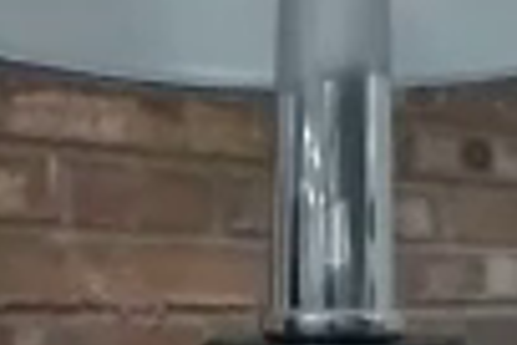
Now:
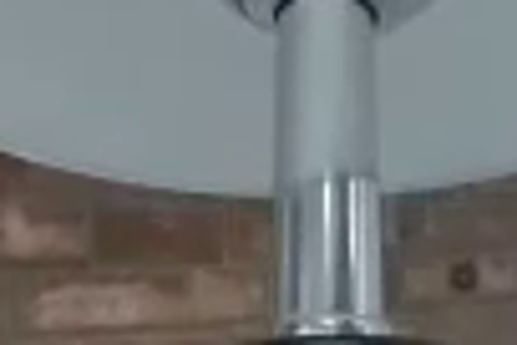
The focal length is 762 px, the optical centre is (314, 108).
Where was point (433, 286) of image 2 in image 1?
[445, 160]
